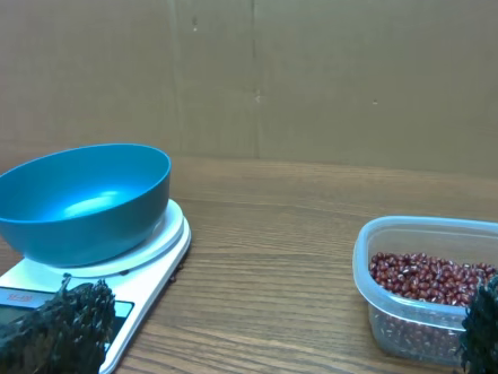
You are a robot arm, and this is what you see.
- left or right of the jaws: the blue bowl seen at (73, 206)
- Left.
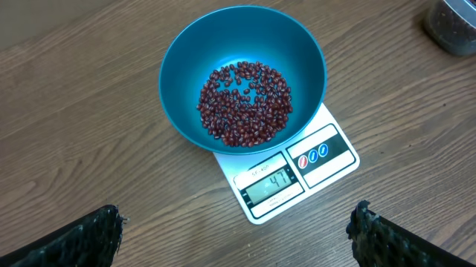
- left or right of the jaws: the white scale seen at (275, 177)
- Right.
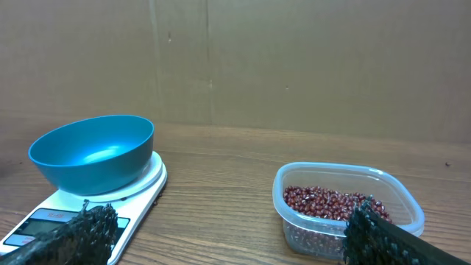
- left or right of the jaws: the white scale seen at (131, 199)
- Left.
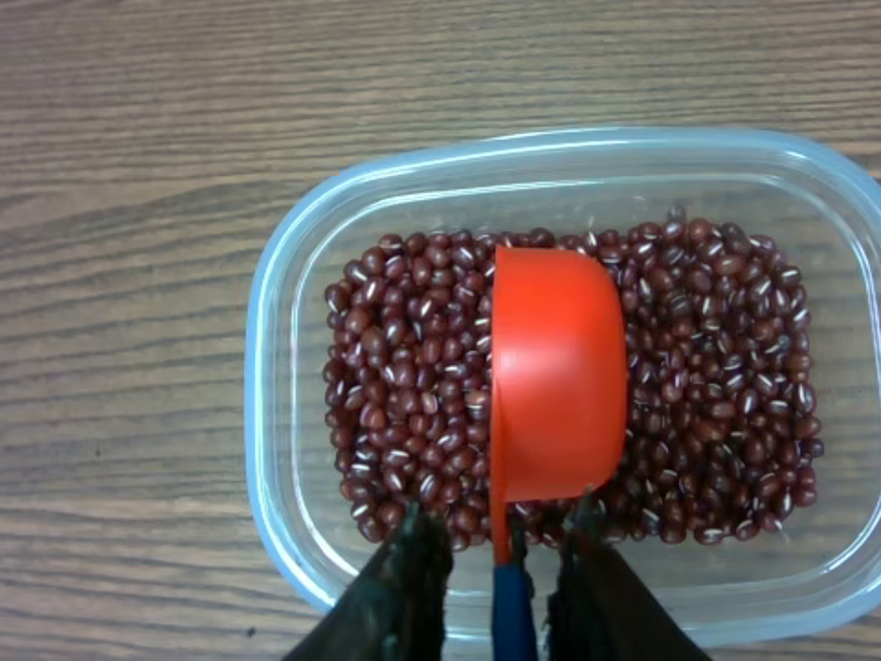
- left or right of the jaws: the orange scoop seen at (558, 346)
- Right.
